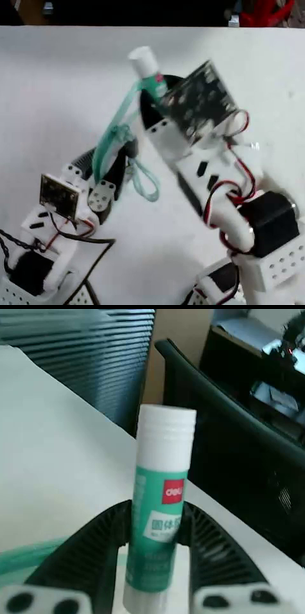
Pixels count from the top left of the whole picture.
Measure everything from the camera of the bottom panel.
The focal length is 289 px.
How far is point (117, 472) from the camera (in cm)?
52.8
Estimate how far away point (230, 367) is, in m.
1.639
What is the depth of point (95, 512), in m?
0.448
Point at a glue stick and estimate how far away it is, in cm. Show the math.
Position in the image: (160, 495)
Edge pixels: (132, 508), (181, 515)
Span in pixels = √((181 - 132)² + (515 - 508)²) = 49 px
Real span ≈ 2.1 cm
Depth = focal length · real span / span in pixels = 289 · 2.1 / 49 = 12.4 cm
